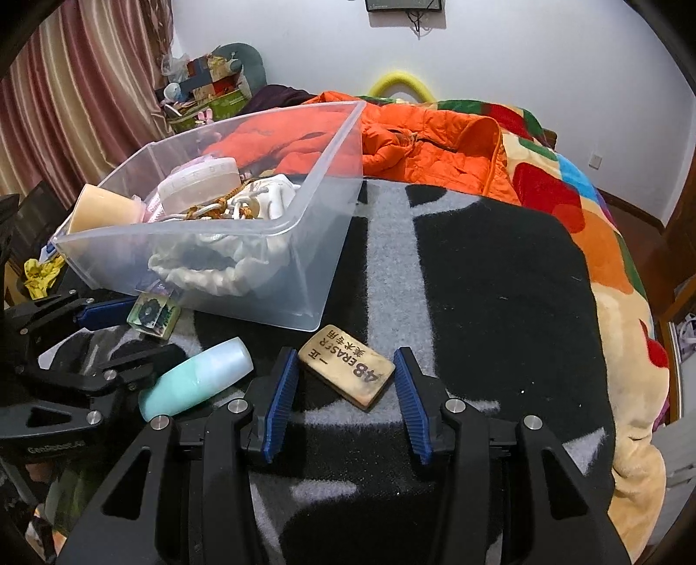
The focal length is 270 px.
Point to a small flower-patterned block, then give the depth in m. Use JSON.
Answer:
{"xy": [153, 315], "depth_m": 0.139}

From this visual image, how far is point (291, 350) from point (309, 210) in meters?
0.06

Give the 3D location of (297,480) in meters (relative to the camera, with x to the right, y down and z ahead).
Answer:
(-0.018, 0.078, 0.088)

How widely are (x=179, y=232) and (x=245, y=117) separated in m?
0.16

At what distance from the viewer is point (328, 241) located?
13.2 cm

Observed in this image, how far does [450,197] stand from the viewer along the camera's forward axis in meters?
0.20

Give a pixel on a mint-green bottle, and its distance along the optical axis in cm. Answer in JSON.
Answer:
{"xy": [196, 378], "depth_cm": 11.1}

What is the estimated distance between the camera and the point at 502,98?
3.348 ft

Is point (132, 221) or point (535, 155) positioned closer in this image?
point (132, 221)

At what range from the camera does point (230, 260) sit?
10.1 centimetres

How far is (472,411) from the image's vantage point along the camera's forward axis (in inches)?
2.81

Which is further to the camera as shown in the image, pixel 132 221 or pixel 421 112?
pixel 421 112

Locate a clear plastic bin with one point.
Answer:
(305, 244)

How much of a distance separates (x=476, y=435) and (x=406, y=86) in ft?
5.53

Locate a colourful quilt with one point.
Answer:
[609, 244]

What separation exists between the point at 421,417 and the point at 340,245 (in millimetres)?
113

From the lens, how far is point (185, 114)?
125.6 cm

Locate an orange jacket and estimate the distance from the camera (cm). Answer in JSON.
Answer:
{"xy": [435, 148], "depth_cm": 39.4}

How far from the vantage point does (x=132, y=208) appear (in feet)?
0.55

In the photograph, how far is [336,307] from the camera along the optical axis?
0.472 feet

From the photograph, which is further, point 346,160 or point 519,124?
point 519,124

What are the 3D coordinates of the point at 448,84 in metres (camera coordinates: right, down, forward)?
(0.591, -1.142, 1.090)
